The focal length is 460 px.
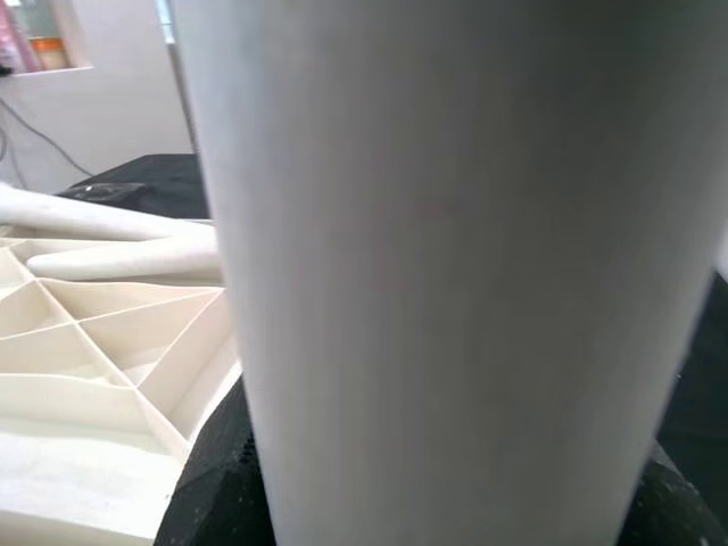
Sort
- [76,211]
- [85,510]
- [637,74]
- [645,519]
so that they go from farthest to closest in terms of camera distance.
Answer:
[76,211] > [85,510] > [645,519] > [637,74]

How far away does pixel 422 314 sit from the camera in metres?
0.047

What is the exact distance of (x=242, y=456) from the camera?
6.2 cm

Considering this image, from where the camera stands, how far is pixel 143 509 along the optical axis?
0.499 feet

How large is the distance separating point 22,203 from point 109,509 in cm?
25.8

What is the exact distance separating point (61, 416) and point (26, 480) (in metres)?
0.029

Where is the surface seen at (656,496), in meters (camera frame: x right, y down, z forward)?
(0.039, 0.031, 0.062)

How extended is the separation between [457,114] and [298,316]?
2.7cm

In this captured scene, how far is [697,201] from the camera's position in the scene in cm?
4.5

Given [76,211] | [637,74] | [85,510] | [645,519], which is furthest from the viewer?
[76,211]

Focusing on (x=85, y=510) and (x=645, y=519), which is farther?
(x=85, y=510)

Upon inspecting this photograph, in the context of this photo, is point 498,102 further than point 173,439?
No

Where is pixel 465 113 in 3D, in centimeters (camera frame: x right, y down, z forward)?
(0.9, -1.4, 4.0)

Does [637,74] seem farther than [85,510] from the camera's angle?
No

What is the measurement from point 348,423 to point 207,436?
0.025 meters

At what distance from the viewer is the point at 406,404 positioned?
5.1 centimetres

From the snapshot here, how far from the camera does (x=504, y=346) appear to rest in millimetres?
48

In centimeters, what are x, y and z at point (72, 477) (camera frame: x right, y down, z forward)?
(-10.5, 7.5, 16.5)

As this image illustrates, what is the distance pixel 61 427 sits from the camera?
0.613 ft

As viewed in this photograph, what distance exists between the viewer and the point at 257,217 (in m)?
0.050

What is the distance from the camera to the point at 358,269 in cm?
4.7

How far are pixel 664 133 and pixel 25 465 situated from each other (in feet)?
0.716

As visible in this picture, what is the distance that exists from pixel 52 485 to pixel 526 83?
0.198 meters
